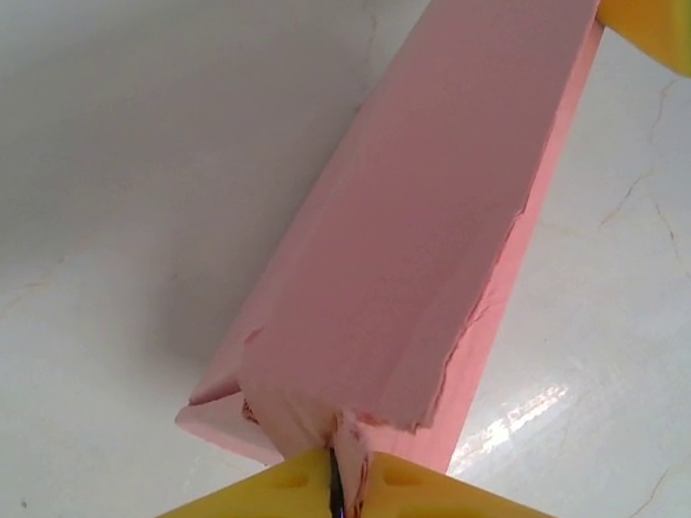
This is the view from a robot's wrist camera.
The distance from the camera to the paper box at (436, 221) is 4 inches.
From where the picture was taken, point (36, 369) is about 8 inches away.
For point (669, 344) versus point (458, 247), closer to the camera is point (458, 247).
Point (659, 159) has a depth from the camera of 11 inches.
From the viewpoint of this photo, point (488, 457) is 10 inches away.
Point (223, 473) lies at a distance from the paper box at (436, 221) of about 7 inches.
